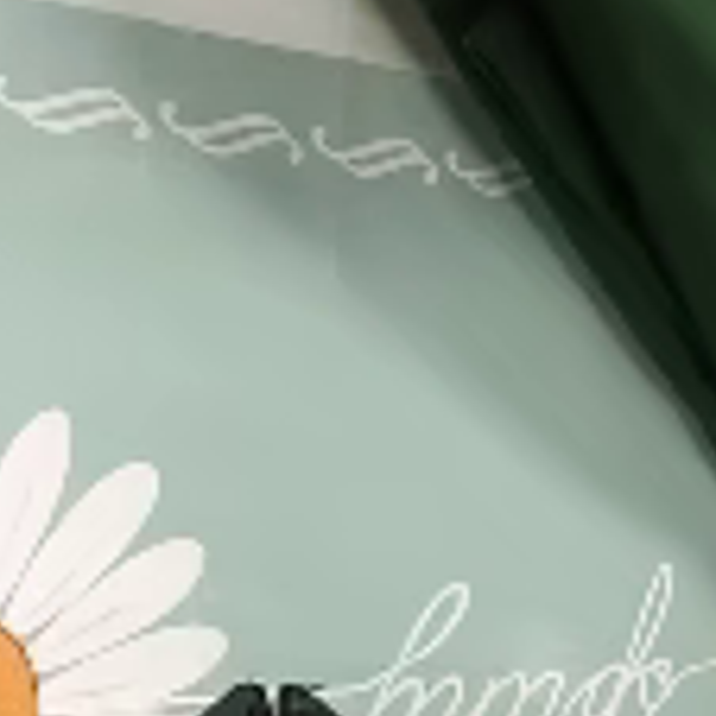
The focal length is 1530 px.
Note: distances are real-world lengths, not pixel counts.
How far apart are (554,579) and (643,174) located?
0.309 feet

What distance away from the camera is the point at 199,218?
30.3 cm

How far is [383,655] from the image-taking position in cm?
32.7

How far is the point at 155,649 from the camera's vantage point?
296 millimetres

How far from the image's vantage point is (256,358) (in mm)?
310

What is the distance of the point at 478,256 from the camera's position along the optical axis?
342 mm

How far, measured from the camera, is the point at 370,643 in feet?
1.068

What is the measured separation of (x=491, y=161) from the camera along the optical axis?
34.4 centimetres

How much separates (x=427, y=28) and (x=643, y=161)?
5.5 cm

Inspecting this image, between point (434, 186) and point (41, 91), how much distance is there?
0.091 metres

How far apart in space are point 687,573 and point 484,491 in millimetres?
68

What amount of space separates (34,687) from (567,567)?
134 millimetres

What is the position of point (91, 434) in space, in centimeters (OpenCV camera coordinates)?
(-5.1, 1.4, 29.0)

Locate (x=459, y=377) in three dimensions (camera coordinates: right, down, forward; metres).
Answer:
(0.022, 0.004, 0.339)

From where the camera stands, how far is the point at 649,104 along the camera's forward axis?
33.1cm

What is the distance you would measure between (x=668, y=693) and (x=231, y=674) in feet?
0.412

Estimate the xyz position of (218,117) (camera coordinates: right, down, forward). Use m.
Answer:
(-0.028, -0.047, 0.306)

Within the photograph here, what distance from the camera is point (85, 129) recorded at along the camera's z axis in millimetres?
290
